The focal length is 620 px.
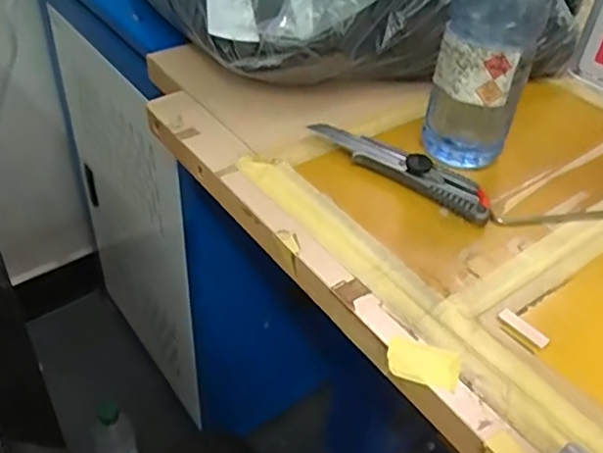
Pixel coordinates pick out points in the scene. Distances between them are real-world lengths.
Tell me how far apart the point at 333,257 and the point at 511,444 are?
16.9 centimetres

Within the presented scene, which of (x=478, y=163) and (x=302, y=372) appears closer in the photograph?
(x=478, y=163)

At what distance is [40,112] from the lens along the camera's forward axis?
101.3 centimetres

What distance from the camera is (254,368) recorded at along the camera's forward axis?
3.447 feet

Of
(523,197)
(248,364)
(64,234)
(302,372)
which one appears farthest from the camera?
(64,234)

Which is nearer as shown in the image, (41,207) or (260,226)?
(260,226)

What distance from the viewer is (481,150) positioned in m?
0.52

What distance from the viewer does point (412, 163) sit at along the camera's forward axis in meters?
0.50

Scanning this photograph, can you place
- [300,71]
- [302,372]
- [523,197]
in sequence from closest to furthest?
[523,197] < [300,71] < [302,372]

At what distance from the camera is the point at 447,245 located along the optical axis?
0.45 metres

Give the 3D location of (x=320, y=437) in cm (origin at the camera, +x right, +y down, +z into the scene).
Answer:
(3.8, 42.1, 122.9)

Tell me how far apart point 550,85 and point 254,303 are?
0.52 m

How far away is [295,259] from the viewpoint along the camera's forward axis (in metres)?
0.45

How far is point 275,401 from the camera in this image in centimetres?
116.3

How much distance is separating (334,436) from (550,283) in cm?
88.1

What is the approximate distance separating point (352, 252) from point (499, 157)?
186 millimetres

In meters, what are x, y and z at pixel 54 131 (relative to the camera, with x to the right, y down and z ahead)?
(-0.429, -0.164, 1.069)

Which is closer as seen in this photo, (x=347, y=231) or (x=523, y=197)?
(x=347, y=231)

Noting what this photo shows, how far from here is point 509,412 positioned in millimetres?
354

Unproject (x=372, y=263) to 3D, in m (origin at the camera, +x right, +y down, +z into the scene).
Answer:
(0.050, 0.026, 0.436)

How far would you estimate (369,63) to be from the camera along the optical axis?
0.58m

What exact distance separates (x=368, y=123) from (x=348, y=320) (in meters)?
0.24

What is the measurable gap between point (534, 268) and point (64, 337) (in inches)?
44.57
